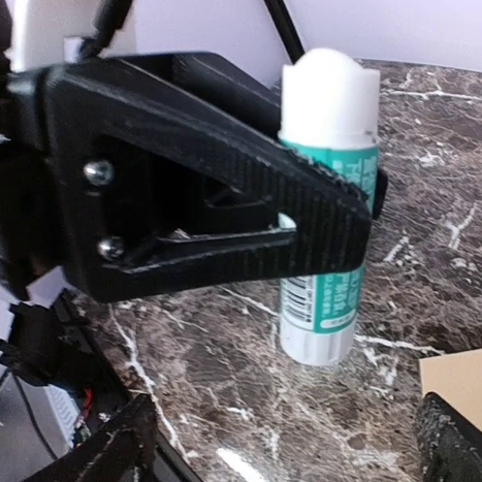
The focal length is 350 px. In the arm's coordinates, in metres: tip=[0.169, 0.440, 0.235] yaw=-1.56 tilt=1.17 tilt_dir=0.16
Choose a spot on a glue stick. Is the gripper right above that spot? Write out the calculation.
Glue stick: pixel (330, 95)
Spot straight below the gripper: (376, 456)
Error right in the image: about 0.032 m (as if seen from straight overhead; perspective puts the point's pixel left of the landing spot)
Error up in the image: about 0.045 m
Image right, in the arm's axes = (cos(yaw), sin(yaw)) = (cos(-1.56), sin(-1.56)) = (0.011, -1.000)
Image up, in the arm's axes = (-sin(yaw), cos(yaw)) = (1.000, 0.011)
Move = error right * image right + error up * image up = 0.032 * (0.011, -1.000) + 0.045 * (1.000, 0.011) = (0.045, -0.032) m
New position = tip + move = (0.169, 0.440) + (0.045, -0.032) = (0.214, 0.408) m
Distance to move = sqrt(0.045^2 + (-0.032)^2) = 0.055 m
Lined up (within 0.02 m)? 0.055 >= 0.02, so no
